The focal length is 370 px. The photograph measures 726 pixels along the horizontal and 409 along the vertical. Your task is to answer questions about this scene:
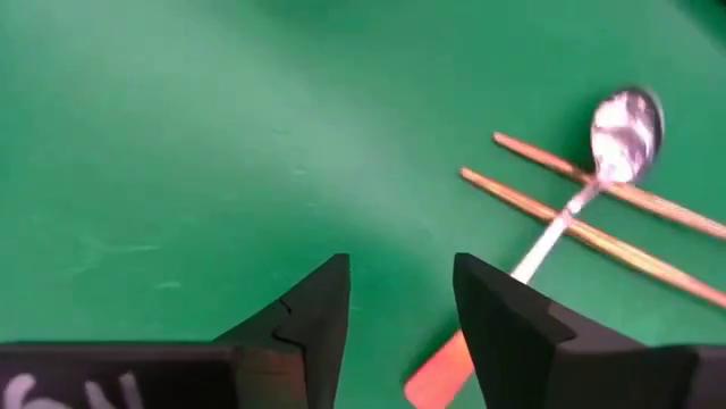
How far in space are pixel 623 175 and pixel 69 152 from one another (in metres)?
0.22

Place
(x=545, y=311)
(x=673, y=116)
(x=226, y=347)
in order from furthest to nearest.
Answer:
(x=673, y=116), (x=545, y=311), (x=226, y=347)

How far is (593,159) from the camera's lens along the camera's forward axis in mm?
161

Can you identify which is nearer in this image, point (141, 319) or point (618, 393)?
point (618, 393)

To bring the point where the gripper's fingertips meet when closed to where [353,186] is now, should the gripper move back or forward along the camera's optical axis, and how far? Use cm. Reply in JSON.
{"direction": "forward", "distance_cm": 3.9}

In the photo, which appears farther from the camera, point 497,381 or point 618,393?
point 497,381

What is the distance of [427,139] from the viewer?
15.3 cm

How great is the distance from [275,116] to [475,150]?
0.274 feet

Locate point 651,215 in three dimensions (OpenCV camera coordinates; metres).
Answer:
(0.127, 0.004, 0.164)

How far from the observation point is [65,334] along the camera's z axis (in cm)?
13.1

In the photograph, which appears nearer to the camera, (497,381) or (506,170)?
(497,381)

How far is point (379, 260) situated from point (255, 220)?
0.167 ft

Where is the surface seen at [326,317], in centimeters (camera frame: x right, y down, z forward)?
(-0.8, 2.2, 7.3)

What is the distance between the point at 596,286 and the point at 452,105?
0.330 feet

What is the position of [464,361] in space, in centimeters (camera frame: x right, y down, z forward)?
(3.8, 6.1, 14.5)

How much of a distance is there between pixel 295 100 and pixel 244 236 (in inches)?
2.25

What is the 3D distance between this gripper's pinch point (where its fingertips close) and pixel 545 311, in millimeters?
46

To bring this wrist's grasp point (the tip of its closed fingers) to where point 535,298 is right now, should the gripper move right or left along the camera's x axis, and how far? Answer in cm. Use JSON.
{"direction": "right", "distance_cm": 2.4}

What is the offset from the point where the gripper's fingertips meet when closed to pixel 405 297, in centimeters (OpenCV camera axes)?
(0.4, 1.8, 3.9)

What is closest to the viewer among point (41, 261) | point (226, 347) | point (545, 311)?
point (226, 347)

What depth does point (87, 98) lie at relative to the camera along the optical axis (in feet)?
0.45

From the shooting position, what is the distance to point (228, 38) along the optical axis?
0.14 meters

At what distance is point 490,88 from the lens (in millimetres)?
158

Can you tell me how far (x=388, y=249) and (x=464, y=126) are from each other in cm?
6.1

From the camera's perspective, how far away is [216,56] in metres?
0.14

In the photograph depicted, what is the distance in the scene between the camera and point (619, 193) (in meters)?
0.16

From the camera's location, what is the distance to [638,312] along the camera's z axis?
161 mm
